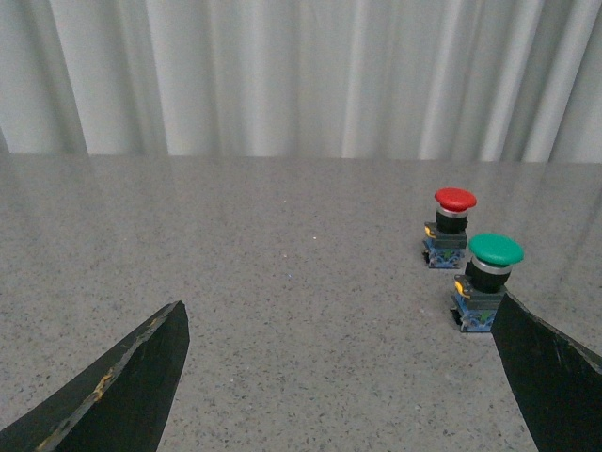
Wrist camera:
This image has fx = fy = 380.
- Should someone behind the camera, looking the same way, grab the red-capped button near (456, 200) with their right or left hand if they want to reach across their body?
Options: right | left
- left
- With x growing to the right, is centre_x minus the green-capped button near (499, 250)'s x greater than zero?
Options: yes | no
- no
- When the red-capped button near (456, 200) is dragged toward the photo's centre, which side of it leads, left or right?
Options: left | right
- left
